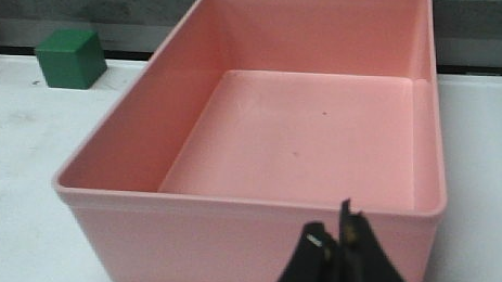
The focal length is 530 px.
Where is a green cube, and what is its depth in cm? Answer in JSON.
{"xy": [68, 56], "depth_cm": 57.7}
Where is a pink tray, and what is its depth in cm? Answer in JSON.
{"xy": [283, 103], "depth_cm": 56.7}
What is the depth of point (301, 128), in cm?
53.3
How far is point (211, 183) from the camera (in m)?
0.47
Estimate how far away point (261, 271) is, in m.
0.35
